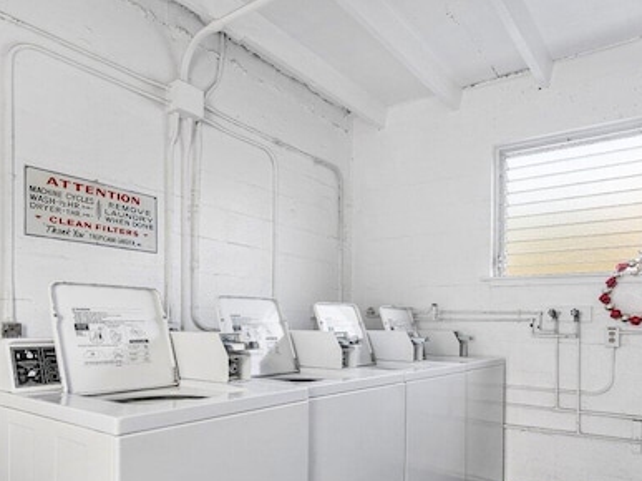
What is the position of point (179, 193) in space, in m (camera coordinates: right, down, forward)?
(-0.72, -0.24, 2.72)

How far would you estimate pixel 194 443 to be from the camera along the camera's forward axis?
135cm

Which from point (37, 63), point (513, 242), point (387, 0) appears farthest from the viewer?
point (513, 242)

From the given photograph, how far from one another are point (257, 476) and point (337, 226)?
254cm

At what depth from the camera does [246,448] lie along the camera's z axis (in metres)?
1.48

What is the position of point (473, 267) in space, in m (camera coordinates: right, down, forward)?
(1.05, 0.19, 3.41)

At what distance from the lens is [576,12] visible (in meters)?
2.81

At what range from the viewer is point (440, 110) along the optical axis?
3.72 meters

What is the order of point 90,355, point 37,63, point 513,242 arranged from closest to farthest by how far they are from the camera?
1. point 90,355
2. point 37,63
3. point 513,242

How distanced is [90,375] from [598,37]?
321 cm

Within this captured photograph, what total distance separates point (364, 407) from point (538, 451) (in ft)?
5.72

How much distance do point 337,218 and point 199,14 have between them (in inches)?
67.4

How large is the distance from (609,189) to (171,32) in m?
2.68

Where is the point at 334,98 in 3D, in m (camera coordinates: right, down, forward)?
(0.10, -0.97, 3.57)

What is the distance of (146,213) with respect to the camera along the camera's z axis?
2.56 metres

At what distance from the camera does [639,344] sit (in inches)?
109

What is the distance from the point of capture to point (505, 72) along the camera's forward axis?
3419 mm

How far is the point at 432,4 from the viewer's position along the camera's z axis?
282 cm

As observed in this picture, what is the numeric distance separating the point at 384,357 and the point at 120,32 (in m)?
2.15

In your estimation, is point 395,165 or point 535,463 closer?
point 535,463

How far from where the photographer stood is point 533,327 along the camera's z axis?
10.2 ft

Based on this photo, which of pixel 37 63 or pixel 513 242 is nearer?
pixel 37 63

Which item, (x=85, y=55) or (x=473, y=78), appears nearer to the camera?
(x=85, y=55)
